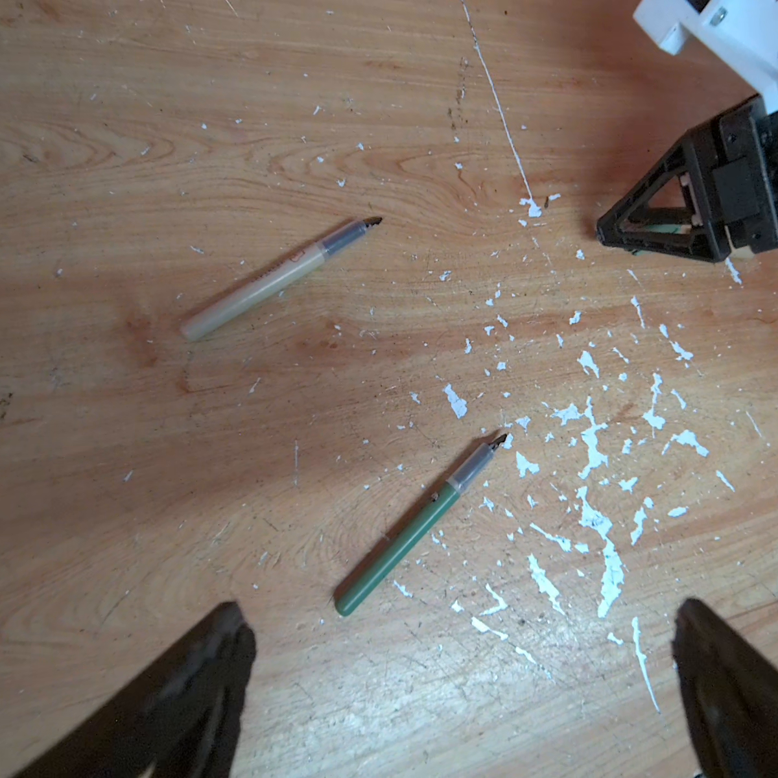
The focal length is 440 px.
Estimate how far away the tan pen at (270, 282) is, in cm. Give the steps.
Actual size ≈ 12.3 cm
Edges: (183, 335), (380, 217)
Size in the image = √((380 - 183)² + (335 - 217)²) = 230 px
Depth = focal length × actual size / size in the image = 440 × 12.3 / 230 = 23.5 cm
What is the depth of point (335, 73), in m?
0.276
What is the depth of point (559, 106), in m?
0.326
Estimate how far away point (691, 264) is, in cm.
33.6
